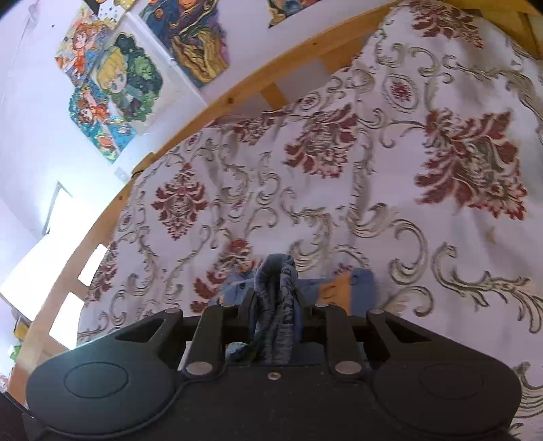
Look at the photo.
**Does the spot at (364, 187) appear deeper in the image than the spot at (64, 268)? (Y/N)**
N

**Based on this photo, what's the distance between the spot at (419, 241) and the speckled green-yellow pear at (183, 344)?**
I can't answer that: there isn't a speckled green-yellow pear in the photo.

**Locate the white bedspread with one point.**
(339, 204)

